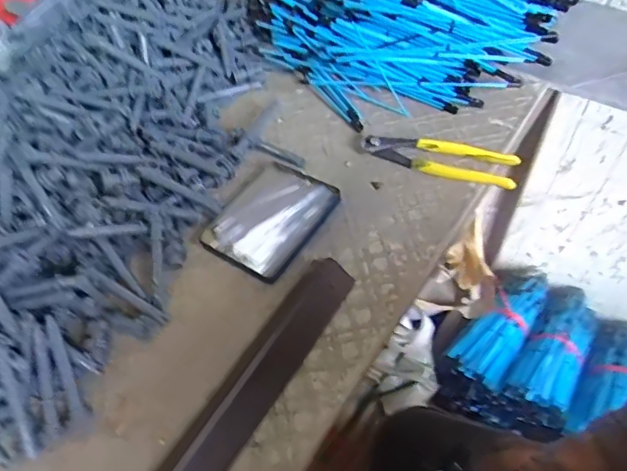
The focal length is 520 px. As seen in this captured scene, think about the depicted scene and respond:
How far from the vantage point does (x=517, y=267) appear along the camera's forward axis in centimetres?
114.7

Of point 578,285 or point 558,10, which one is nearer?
point 558,10

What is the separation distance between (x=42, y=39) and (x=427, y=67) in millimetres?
470

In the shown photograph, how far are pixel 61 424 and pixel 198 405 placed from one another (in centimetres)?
10.7

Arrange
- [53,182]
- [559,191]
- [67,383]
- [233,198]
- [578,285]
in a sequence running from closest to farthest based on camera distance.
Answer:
[67,383] → [53,182] → [233,198] → [559,191] → [578,285]

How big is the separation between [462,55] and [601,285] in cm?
66.5

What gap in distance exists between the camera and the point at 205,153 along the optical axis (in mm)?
597

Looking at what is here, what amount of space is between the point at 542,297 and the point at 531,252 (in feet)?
0.320

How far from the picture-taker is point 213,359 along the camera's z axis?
456 mm

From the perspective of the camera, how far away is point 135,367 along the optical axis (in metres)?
0.460

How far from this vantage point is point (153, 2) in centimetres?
68.9

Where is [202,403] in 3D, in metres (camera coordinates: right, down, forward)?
(-0.092, 0.140, 0.435)

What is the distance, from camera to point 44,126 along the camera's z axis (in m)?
0.540

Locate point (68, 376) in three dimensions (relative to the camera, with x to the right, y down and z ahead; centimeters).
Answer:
(-20.3, 11.6, 43.1)

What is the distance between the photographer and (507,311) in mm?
1060

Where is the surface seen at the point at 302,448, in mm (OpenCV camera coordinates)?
(-9, 166, 404)

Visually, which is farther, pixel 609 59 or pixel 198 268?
pixel 609 59

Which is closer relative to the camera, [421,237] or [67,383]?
[67,383]

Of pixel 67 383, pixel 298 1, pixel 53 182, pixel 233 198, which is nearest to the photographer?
pixel 67 383

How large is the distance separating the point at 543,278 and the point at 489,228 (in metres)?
0.160

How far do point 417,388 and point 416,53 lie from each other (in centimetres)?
65.8

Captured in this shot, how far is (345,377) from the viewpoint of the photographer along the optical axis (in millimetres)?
437

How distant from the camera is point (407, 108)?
61.7cm
